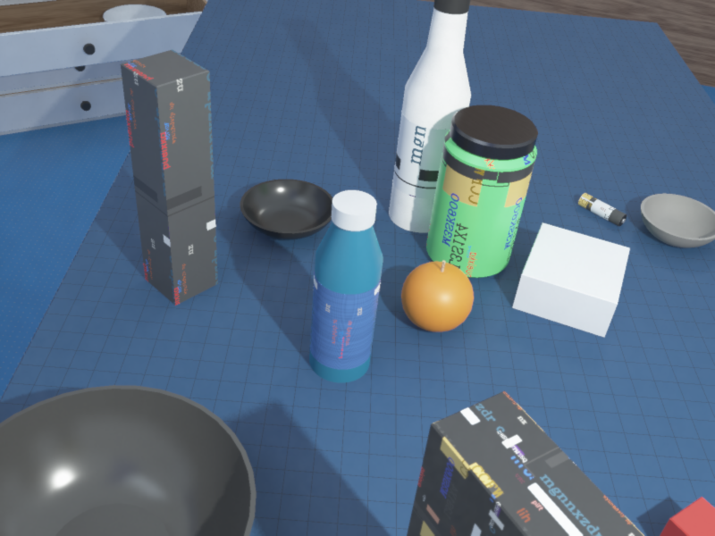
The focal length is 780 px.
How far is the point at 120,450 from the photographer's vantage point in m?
0.511

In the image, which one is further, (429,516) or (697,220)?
(697,220)

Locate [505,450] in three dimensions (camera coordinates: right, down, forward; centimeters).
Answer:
(6.2, 7.7, 32.8)

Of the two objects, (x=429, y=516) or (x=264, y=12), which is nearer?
(x=429, y=516)

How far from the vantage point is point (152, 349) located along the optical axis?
61.4 cm

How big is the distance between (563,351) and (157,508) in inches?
13.69

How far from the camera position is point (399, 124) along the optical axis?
93.7cm

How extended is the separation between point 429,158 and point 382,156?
16.7 centimetres

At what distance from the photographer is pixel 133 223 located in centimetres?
74.0

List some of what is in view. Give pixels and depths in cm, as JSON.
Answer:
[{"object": "jar", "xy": [481, 188], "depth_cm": 65.1}, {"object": "box", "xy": [572, 280], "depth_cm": 66.3}, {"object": "bowl", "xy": [287, 208], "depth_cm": 77.3}]

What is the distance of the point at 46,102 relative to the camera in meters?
2.071

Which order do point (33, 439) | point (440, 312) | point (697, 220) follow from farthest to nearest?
point (697, 220)
point (440, 312)
point (33, 439)

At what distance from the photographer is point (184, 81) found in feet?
1.787

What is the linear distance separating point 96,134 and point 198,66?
1.684m

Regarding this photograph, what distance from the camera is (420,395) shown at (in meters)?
0.600

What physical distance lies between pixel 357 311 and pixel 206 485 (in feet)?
0.516

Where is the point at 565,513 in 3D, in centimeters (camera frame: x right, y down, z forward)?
(8.2, 9.7, 30.6)

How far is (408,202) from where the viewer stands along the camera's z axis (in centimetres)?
74.9
